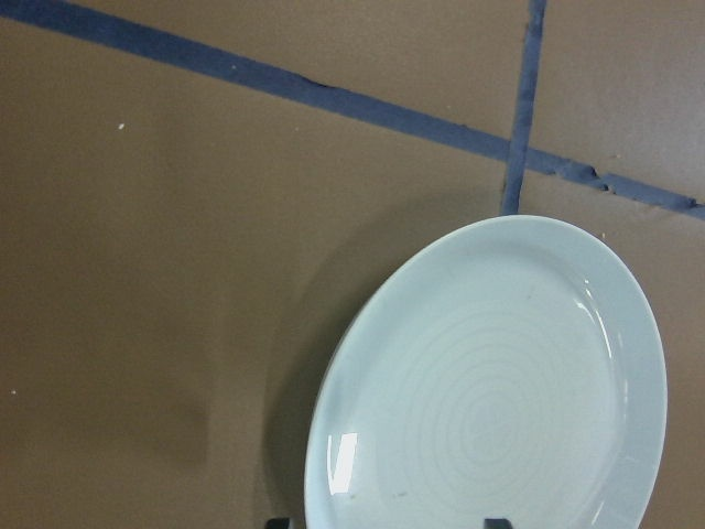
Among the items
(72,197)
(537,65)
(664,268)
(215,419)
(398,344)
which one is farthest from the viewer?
(664,268)

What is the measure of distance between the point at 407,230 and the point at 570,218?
8.9 centimetres

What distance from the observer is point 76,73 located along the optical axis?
0.502 ft

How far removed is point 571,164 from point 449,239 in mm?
92

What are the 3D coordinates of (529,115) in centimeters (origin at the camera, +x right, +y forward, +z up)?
(7.8, 22.8, 6.8)

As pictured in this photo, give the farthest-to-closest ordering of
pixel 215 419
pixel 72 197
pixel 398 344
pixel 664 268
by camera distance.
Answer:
pixel 664 268 > pixel 398 344 > pixel 215 419 > pixel 72 197

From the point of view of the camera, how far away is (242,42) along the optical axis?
17.3 cm

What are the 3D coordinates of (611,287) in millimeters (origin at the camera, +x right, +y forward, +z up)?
(120, 237, -9)

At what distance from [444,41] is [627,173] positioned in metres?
0.121

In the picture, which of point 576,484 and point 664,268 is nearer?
point 576,484

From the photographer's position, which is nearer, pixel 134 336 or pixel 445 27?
pixel 134 336

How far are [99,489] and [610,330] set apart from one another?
225 millimetres

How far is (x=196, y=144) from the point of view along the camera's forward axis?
16.9 centimetres

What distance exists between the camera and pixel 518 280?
0.223 meters

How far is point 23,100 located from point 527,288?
0.649 feet

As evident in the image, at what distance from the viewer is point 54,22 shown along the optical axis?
15.0cm

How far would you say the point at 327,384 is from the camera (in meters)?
0.179

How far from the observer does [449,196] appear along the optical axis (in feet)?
0.695

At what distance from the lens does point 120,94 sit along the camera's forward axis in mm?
158

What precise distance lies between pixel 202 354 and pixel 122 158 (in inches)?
2.68

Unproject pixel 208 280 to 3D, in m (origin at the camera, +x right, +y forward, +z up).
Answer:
(-0.049, 0.173, -0.004)

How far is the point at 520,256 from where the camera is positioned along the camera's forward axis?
0.219 m

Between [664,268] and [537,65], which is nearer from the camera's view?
[537,65]
